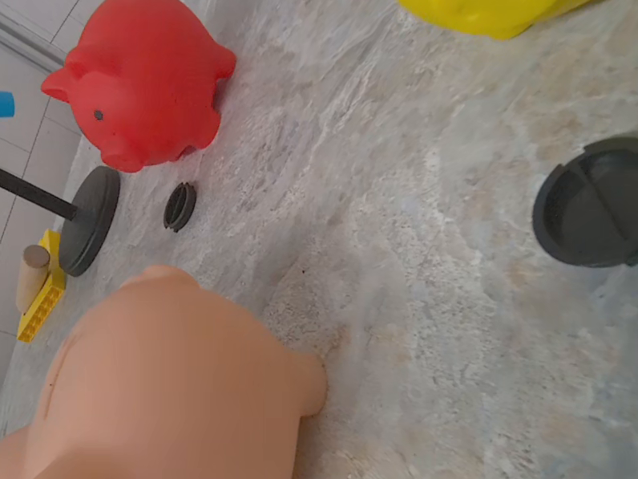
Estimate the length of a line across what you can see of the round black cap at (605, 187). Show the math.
Real size ~ 3.6 cm
Endpoints: (605, 140), (605, 266)
Size in pixels = 266 - 140 = 126 px
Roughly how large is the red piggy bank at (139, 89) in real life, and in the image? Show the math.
Real size ~ 11.4 cm
Endpoints: (89, 140), (203, 25)
Size in pixels = sqrt((203 - 89)**2 + (140 - 25)**2) = 162 px
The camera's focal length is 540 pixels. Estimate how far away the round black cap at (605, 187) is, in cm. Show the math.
Depth = focal length * real size / size in pixels = 540 * 3.6 / 126 = 15.4 cm
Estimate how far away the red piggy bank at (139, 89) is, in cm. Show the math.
Depth = focal length * real size / size in pixels = 540 * 11.4 / 162 = 38.0 cm
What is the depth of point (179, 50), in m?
0.378
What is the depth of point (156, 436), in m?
0.175
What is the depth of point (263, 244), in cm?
30.8
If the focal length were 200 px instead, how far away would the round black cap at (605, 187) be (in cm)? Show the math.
Depth = focal length * real size / size in pixels = 200 * 3.6 / 126 = 5.7 cm
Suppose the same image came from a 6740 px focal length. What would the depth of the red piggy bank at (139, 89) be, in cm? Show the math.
Depth = focal length * real size / size in pixels = 6740 * 11.4 / 162 = 474.3 cm
